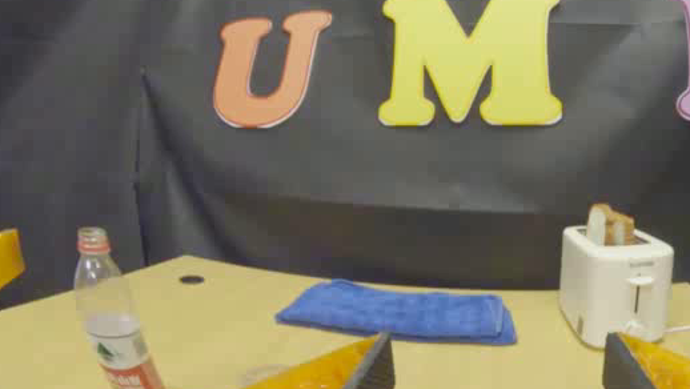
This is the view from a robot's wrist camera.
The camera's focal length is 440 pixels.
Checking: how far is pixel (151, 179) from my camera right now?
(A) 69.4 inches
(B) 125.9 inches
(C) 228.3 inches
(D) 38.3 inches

(D)

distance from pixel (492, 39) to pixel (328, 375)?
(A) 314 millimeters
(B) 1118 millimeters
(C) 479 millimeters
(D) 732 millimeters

(D)

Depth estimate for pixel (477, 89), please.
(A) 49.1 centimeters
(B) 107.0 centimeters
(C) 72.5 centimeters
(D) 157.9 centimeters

(C)

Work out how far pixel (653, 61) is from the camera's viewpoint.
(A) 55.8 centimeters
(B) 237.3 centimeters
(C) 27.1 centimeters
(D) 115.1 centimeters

(A)

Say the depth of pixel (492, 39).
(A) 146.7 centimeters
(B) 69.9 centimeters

(B)

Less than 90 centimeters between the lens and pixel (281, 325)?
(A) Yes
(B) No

(A)

